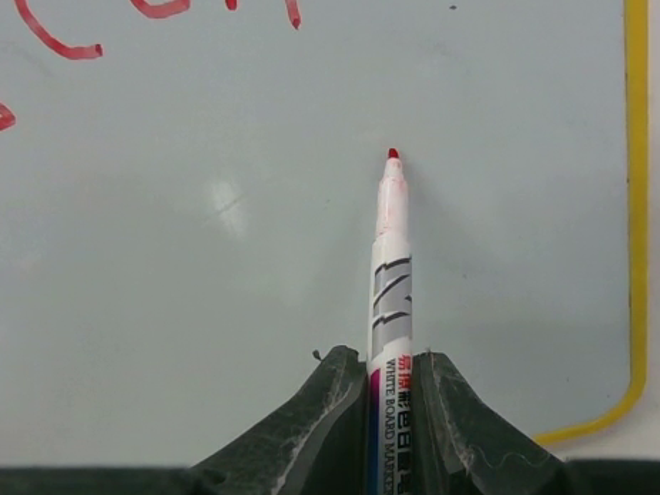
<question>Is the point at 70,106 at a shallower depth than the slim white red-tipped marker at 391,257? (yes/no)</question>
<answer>No.</answer>
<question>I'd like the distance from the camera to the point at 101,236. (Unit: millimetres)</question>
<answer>Maybe 188 mm.</answer>
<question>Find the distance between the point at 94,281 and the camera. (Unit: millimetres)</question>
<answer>195 mm.</answer>
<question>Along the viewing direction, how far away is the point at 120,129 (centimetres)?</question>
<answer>It's about 17.3 cm away.</answer>
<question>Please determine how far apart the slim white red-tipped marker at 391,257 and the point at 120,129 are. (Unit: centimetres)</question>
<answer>Roughly 8.2 cm in a straight line.</answer>
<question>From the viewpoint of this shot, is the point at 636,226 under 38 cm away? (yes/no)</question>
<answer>Yes.</answer>
